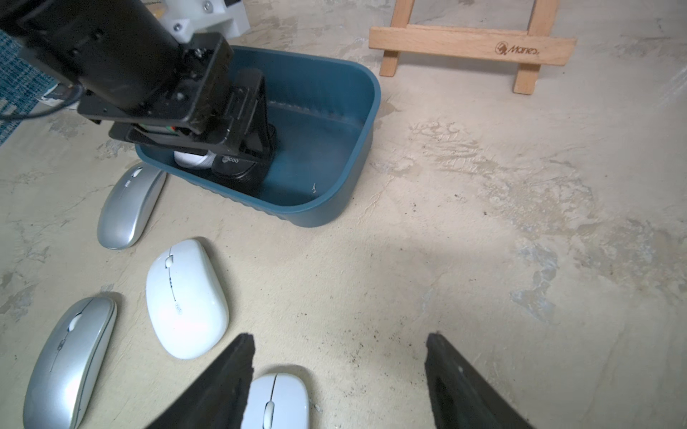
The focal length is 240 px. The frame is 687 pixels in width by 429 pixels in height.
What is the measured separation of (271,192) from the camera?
0.277 m

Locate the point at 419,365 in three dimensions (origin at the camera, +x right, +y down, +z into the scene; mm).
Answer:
(63, 113, 190)

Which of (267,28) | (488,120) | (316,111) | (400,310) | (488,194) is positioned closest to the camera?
(400,310)

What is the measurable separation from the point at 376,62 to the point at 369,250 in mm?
251

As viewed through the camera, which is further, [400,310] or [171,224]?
[171,224]

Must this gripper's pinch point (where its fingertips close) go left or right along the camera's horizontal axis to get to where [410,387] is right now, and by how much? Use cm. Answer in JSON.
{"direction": "right", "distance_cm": 5.4}

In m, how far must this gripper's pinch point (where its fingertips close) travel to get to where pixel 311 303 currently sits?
0.134

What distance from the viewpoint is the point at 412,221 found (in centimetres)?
23.7

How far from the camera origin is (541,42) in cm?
22.3

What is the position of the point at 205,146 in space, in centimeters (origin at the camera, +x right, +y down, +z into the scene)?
(-9.3, -4.3, 16.7)

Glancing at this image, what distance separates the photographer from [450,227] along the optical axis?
228 mm

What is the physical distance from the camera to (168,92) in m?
0.156

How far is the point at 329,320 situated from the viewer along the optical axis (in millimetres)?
215

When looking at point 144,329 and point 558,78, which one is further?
point 558,78

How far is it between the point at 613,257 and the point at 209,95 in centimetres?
32.8

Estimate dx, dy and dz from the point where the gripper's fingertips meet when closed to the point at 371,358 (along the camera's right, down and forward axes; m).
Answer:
(0.025, 0.061, 0.102)

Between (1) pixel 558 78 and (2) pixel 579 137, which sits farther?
(1) pixel 558 78

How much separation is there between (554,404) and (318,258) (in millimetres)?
203

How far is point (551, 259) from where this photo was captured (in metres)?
0.203

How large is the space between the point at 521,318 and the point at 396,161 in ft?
0.566

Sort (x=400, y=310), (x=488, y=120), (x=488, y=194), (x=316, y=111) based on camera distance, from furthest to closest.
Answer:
(x=316, y=111), (x=488, y=120), (x=488, y=194), (x=400, y=310)

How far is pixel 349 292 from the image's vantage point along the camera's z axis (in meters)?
0.221

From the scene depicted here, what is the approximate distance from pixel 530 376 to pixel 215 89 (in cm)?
29.3

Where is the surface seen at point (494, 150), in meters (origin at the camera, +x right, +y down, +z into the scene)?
(0.162, -0.061, 0.252)

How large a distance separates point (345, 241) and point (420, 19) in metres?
0.336

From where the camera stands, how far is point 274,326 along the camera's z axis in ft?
0.725

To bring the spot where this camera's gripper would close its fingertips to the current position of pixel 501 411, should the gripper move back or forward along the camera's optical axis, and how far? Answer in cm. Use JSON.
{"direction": "back", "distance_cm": 3.5}
